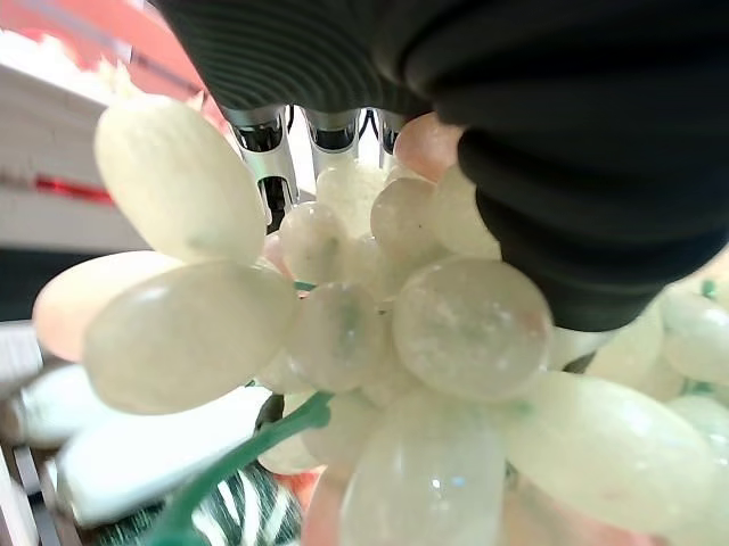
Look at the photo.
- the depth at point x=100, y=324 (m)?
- It's 0.062m away.
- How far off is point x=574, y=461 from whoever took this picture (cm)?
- Around 6.6cm.
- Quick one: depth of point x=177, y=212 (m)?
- Depth: 0.068m.
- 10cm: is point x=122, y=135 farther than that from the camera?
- No
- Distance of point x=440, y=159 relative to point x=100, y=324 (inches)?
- Close to 2.9in.
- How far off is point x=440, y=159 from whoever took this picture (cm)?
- Around 7.8cm.
